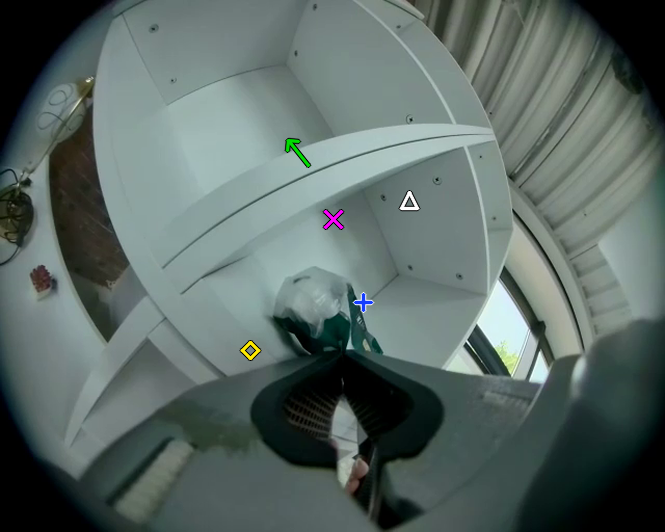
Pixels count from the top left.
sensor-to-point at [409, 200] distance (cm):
25.8
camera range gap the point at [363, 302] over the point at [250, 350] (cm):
31.1
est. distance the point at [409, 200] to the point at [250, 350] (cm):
30.8
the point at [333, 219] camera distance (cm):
32.1
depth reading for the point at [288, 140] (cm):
25.6
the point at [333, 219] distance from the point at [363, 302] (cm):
21.1
